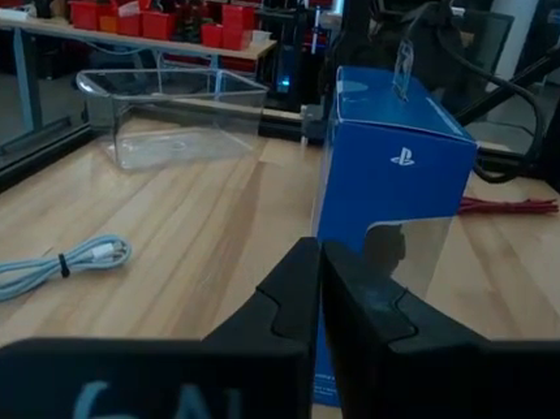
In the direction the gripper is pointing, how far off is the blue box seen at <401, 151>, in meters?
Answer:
Looks like 0.093 m.
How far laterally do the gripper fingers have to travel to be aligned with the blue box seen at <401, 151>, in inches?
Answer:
About 1.7 in right.
